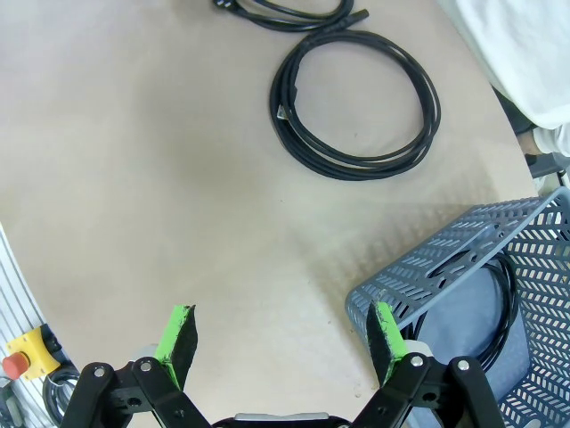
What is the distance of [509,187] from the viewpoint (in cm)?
32.5

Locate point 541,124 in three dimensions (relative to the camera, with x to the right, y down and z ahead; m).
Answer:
(0.329, -0.123, 0.305)

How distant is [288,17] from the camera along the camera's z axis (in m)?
0.29

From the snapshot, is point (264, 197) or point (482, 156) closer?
point (264, 197)

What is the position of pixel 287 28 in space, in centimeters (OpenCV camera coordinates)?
(0.3, -19.7, 29.1)

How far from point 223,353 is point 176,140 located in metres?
0.21

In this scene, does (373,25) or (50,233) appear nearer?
(50,233)

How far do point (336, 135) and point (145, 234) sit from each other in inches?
8.17

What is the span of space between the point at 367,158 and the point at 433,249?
0.348ft

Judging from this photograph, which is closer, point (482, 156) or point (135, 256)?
point (135, 256)

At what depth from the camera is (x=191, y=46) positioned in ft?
0.94

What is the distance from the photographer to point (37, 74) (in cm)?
27.0

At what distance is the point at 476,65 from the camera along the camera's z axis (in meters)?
0.32

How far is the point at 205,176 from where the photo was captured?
29.4cm

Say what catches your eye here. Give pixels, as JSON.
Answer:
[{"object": "yellow emergency-stop box", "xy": [18, 356]}]

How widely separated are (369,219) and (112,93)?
0.961 ft

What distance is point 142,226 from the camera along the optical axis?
0.950 ft

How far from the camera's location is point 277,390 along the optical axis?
306mm
